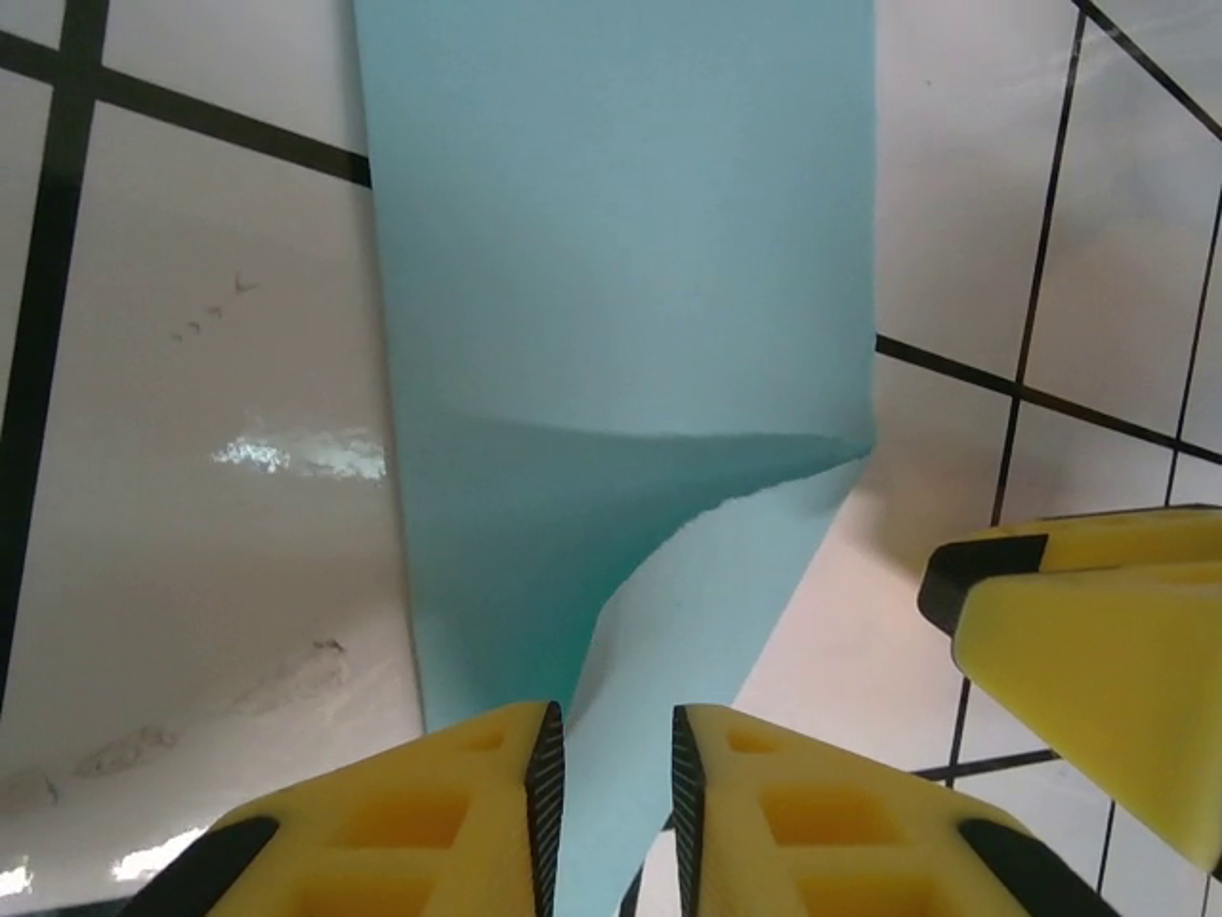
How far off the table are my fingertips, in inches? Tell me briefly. I'd estimate 1.3 in.
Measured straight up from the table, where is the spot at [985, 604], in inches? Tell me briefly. It's 1.7 in up.
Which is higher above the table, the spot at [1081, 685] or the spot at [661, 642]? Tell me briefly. The spot at [1081, 685] is higher.
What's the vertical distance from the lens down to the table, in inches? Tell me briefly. It's 4.2 in up.
